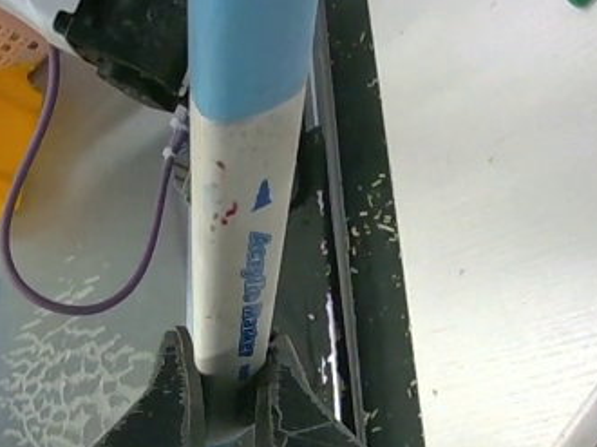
Q: Roughly how far is the white marker located at (243, 252) from the spot at pixel (212, 37) in the actual scene?
A: The white marker located at (243, 252) and the spot at pixel (212, 37) are 3.2 centimetres apart.
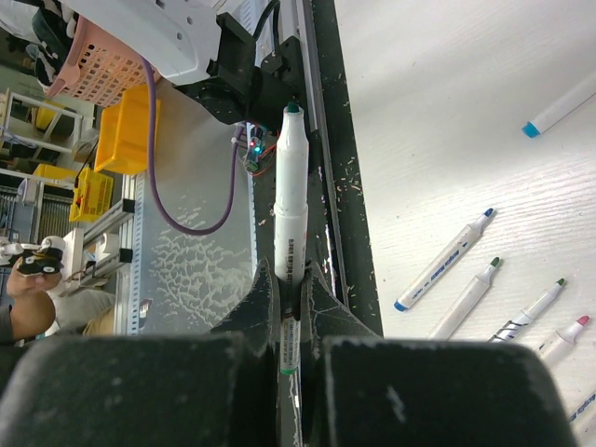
Q: Roughly how far is the white marker located at (291, 205) from the spot at pixel (273, 131) in the actual scene?
A: The white marker located at (291, 205) and the spot at pixel (273, 131) are 36.0 centimetres apart.
